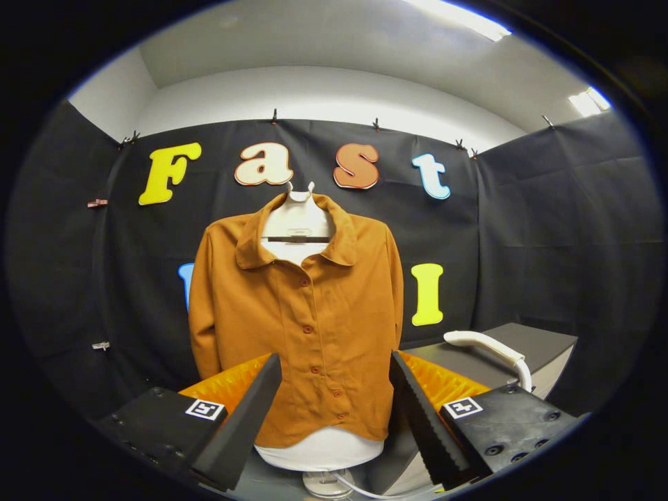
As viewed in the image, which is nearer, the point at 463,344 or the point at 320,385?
the point at 320,385

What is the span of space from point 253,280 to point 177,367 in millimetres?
755

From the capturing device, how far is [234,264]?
39.4 cm

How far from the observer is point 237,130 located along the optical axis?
2.715 feet

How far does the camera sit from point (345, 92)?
1.027 m

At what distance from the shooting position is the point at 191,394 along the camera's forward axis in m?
0.070

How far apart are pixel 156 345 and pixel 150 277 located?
12.89 inches

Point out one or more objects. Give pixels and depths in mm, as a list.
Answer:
- white steamer (493, 348): 389 mm
- orange shirt (304, 326): 384 mm

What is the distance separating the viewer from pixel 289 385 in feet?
1.150

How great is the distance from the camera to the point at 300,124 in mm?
887

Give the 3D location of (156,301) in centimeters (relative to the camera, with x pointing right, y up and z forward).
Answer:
(-70.7, -22.1, 67.9)

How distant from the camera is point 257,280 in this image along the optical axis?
15.42 inches

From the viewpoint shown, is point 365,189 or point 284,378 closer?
point 284,378

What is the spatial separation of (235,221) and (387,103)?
1.276 m

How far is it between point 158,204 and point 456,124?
1831 mm

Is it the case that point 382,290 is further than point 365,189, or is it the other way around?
point 365,189

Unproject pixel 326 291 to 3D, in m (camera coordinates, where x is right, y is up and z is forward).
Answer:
(-0.013, -0.085, 0.409)

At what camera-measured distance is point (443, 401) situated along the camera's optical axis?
0.228ft
